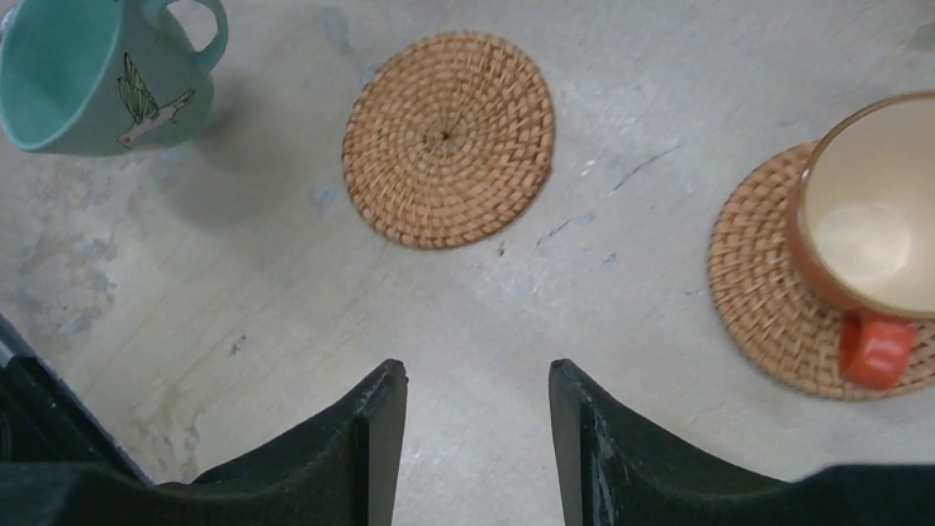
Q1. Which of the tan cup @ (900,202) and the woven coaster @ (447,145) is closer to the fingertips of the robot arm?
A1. It's the woven coaster.

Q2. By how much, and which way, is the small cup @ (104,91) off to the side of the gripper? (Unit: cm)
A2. About 15.1 cm left.

